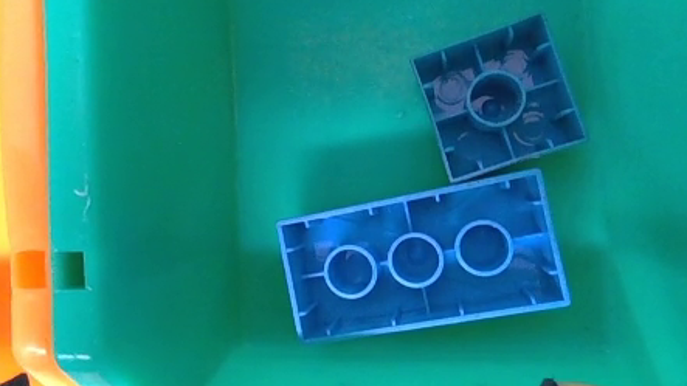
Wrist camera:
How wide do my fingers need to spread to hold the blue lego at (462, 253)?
1.2 inches

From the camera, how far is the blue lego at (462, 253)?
5.7 inches

